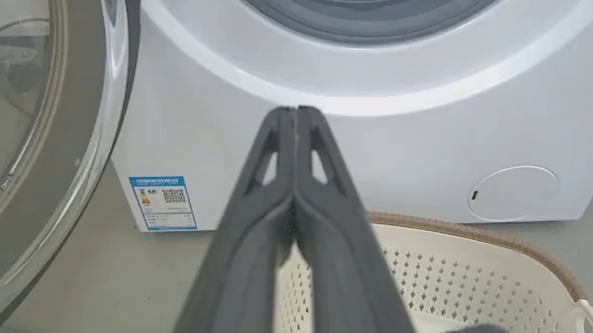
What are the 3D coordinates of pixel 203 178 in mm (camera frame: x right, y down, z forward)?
(-115, 13, 602)

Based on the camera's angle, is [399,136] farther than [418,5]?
Yes

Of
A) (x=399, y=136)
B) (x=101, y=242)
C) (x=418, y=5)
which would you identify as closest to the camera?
(x=418, y=5)

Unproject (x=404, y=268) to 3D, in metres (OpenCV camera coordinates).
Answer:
(0.122, 0.114, 0.567)

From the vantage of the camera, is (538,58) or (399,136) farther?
(399,136)

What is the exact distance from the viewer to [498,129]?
54.0 centimetres

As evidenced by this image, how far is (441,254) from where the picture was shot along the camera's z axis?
545 mm

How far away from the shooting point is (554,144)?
0.56m

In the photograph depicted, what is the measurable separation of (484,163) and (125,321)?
483mm

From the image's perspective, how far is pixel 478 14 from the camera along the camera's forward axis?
1.493 ft

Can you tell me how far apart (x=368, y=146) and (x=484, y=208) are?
19.9cm

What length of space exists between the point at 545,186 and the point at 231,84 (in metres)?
0.41

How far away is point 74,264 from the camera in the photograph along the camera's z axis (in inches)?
27.48

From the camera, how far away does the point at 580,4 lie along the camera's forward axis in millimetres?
440

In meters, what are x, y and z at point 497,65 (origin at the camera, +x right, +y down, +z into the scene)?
(0.210, -0.105, 0.491)

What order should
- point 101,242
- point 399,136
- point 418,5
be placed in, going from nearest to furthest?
point 418,5 → point 399,136 → point 101,242

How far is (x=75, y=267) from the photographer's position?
27.42 inches

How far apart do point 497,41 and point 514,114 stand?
0.296 feet

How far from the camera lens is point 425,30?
0.47 metres

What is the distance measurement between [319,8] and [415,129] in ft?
0.58

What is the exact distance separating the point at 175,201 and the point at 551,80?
0.46 m

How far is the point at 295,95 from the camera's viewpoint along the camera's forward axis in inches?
20.30
